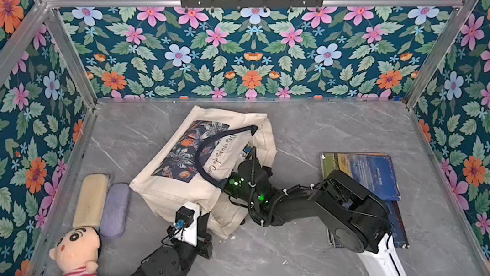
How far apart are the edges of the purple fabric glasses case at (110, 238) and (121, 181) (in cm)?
16.1
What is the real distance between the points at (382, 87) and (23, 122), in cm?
116.4
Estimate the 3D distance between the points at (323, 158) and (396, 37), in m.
0.457
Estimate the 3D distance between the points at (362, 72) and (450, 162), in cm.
40.4
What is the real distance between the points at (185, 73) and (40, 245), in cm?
68.4
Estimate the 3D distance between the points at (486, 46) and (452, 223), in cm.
49.0
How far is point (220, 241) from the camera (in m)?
0.899
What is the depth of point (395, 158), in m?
1.069
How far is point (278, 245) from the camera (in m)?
0.893
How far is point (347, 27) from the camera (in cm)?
104.2
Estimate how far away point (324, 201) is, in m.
0.593
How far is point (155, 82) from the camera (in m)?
1.207
